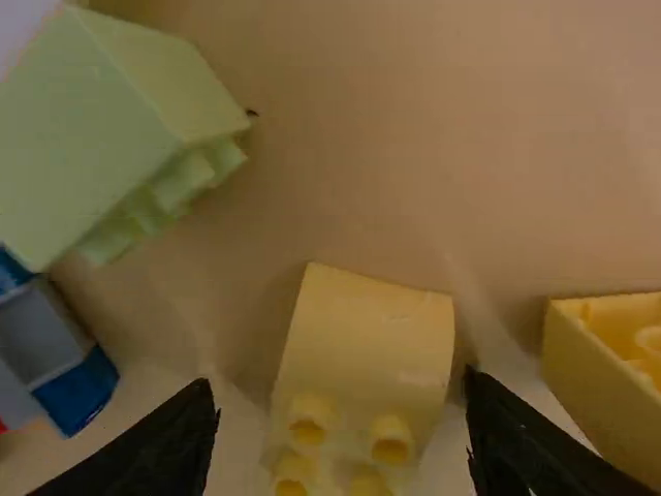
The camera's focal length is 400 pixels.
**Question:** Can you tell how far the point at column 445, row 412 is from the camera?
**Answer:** 10.2 centimeters.

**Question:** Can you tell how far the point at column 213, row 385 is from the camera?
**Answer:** 10.6 centimeters.

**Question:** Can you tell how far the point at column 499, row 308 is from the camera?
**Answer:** 9.0 centimeters.

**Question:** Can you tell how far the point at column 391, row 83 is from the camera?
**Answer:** 7.4 centimeters.

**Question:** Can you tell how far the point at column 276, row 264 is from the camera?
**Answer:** 9.0 centimeters.

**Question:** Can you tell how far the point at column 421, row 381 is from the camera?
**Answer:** 7.3 centimeters.

